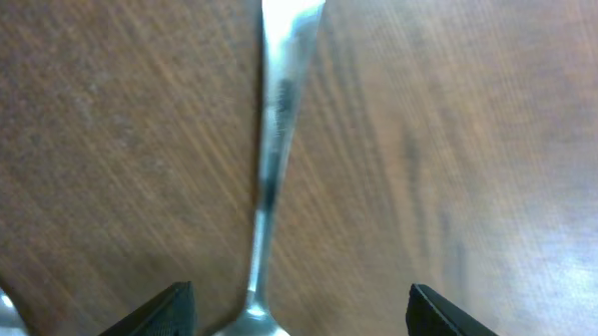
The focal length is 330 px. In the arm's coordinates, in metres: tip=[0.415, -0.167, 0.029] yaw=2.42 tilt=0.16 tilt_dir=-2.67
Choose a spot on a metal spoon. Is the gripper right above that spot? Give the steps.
Metal spoon: pixel (265, 191)
Where the gripper would land: (292, 240)
Error right in the picture ≈ -0.011 m
Error up in the picture ≈ 0.021 m
Picture right, in the arm's axes = (cos(yaw), sin(yaw)) = (cos(2.42), sin(2.42)) = (-0.751, 0.661)
Picture up, in the arm's axes = (-sin(yaw), cos(yaw)) = (-0.661, -0.751)
Move = error right × picture right + error up × picture up = -0.011 × (-0.751, 0.661) + 0.021 × (-0.661, -0.751) = (-0.006, -0.023) m
Goal = tip + move = (0.415, -0.167) + (-0.006, -0.023) = (0.409, -0.190) m
Length of the move = √((-0.006)² + (-0.023)²) = 0.024 m
Lined up (within 0.02 m)? 0.024 ≥ 0.02, so no
